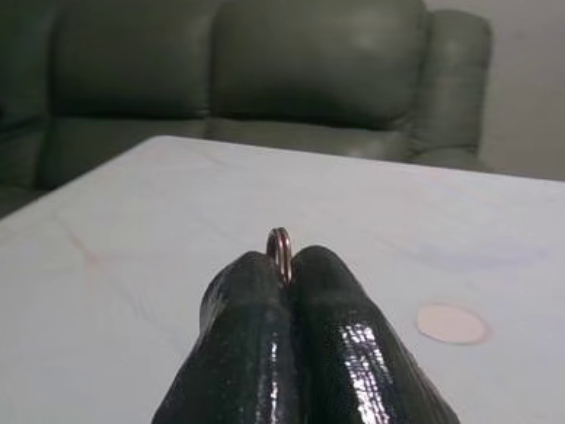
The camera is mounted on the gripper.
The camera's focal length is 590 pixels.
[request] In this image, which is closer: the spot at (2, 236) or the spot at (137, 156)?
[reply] The spot at (2, 236), by the look of it.
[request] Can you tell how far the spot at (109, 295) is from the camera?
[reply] Its depth is about 16.1 inches.
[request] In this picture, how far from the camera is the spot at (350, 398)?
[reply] Roughly 2.5 inches from the viewpoint.
